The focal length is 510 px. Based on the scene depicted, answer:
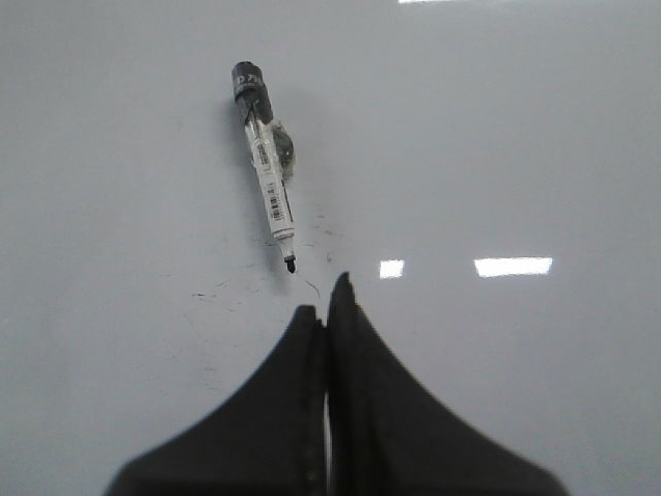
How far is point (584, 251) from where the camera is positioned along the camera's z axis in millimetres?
328

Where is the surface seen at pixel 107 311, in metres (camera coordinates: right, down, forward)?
(-0.144, 0.041, 0.332)

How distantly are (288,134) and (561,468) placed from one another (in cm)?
26.9

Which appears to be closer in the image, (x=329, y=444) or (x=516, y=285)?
(x=329, y=444)

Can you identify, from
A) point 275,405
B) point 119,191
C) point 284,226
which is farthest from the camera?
point 119,191

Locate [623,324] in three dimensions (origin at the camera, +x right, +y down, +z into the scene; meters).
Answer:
(0.182, 0.047, 0.321)

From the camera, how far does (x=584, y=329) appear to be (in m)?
0.32

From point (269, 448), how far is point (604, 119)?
13.82 inches

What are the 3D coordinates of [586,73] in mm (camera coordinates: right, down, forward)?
(174, -119, 343)

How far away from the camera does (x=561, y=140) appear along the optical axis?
1.107ft

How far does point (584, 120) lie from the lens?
13.33 inches

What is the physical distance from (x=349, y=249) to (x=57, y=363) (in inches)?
7.79

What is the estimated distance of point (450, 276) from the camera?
0.33 meters

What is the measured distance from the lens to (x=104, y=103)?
13.91 inches

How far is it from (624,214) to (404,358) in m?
0.17

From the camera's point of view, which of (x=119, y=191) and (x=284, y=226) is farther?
(x=119, y=191)

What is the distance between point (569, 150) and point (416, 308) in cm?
14.6

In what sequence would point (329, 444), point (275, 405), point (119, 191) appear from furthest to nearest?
point (119, 191), point (329, 444), point (275, 405)

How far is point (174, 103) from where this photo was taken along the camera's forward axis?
13.83 inches

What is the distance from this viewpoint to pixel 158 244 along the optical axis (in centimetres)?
33.7

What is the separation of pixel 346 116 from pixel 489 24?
119mm

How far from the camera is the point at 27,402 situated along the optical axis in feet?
1.06
